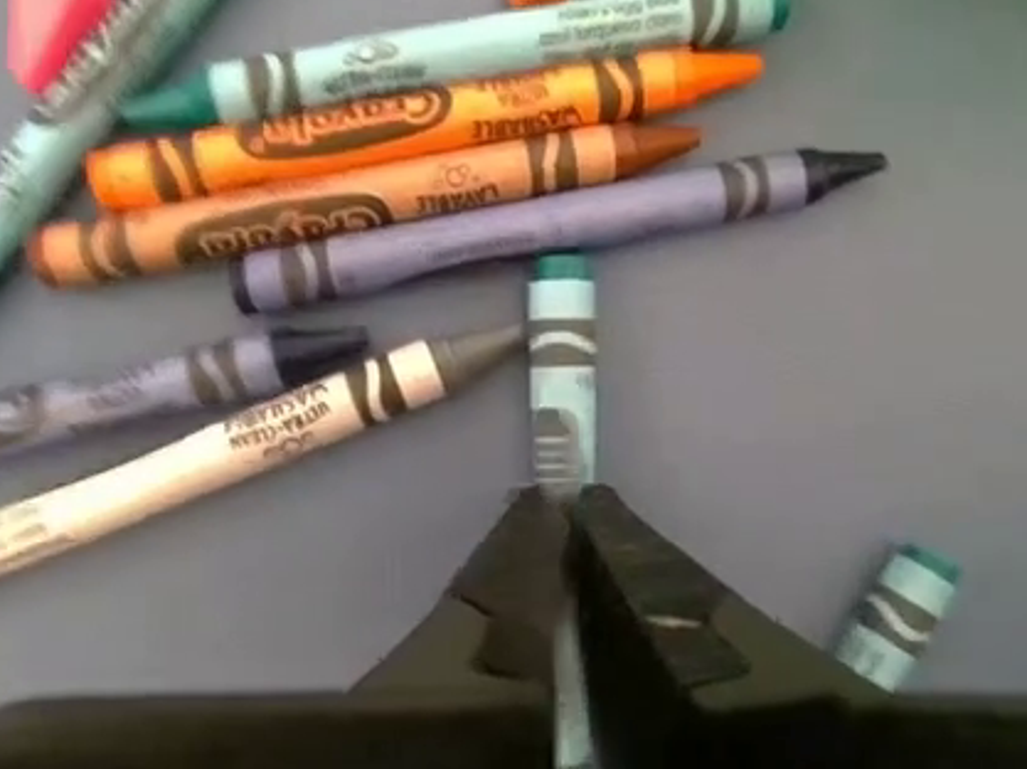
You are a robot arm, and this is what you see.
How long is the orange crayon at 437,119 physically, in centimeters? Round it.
9 centimeters
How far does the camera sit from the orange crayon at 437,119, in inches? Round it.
4 inches
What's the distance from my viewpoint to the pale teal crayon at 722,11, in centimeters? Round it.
11 centimeters
